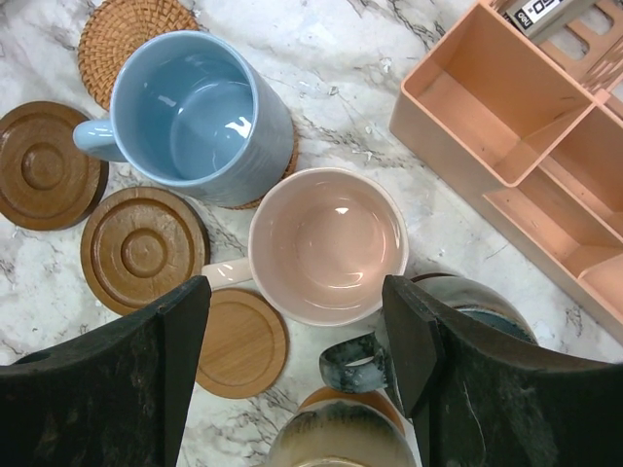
Checking alignment with the brown coaster at x=53, y=185: does the arm go left or right?
=> left
Is the gripper going to be short of the brown coaster at x=53, y=185 even after moving 0.23 meters in the direction it points? (Y/N)
=> N
